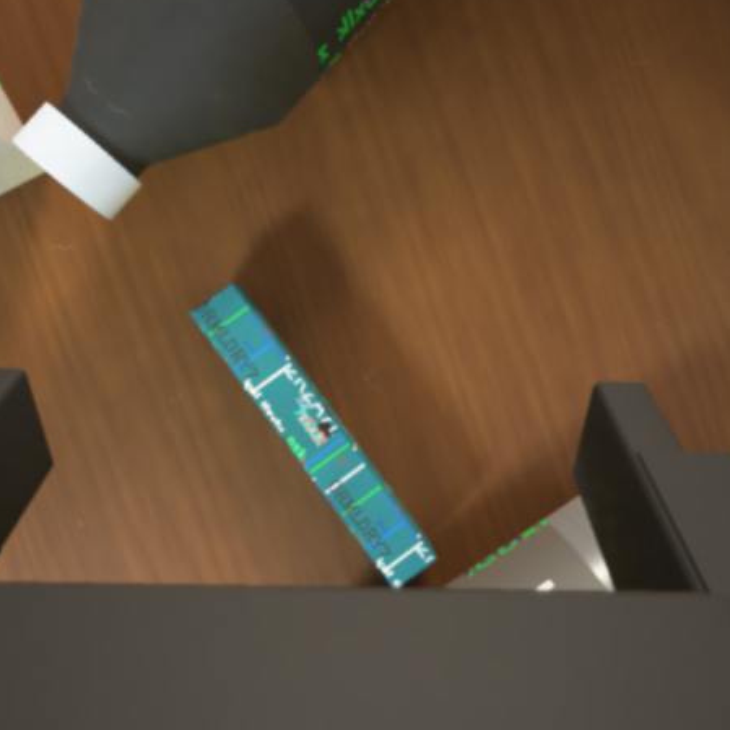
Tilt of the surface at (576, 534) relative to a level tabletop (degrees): 69°
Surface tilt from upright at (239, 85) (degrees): 29°
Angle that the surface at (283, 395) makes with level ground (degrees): 0°
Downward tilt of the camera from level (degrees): 88°
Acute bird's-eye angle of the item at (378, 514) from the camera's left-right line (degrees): 54°
